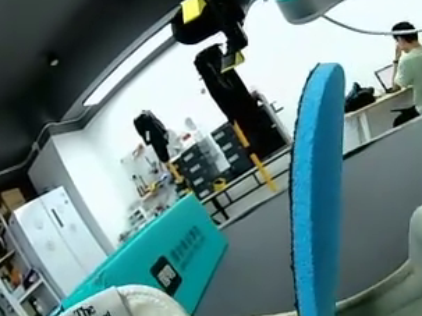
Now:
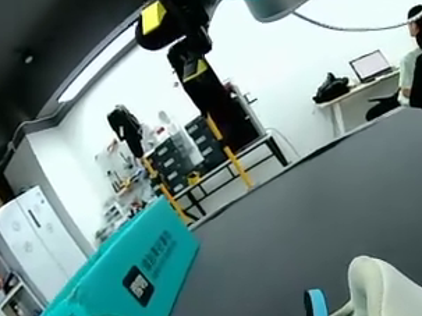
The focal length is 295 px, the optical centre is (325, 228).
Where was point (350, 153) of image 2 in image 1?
[381, 155]
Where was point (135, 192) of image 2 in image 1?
[160, 197]
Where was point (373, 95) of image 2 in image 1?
[398, 105]
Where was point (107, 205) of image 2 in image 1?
[132, 208]
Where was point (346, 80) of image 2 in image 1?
[371, 89]
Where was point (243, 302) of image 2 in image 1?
[275, 294]
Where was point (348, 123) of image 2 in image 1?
[374, 130]
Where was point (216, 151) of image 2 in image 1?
[243, 157]
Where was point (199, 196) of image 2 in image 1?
[225, 203]
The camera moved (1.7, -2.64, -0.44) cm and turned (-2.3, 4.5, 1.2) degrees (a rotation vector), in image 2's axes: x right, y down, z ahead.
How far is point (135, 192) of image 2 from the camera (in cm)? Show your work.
Same point in image 1: (160, 197)
Lens distortion: too large to triangulate
Depth ≈ 293.4 cm
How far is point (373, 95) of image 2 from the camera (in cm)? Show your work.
Same point in image 1: (398, 105)
Lens distortion: too large to triangulate
Depth ≈ 272.7 cm
